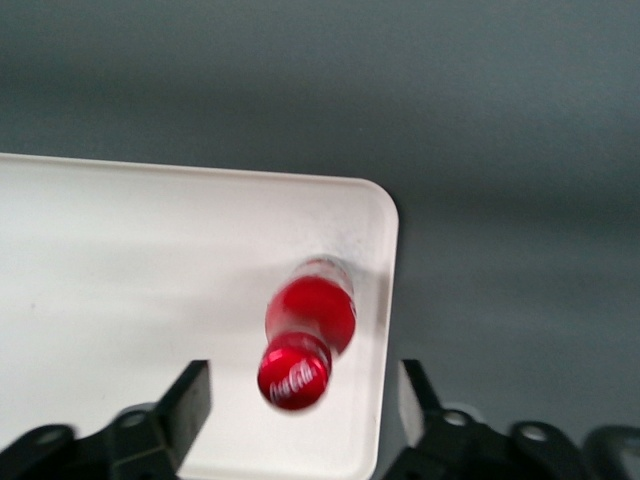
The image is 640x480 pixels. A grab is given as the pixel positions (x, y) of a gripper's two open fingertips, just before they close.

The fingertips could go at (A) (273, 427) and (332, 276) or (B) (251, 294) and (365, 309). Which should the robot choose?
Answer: A

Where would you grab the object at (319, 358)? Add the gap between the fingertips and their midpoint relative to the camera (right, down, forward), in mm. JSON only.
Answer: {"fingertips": [[245, 328], [358, 348]], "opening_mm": 51, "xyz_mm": [-10, 44, 173]}

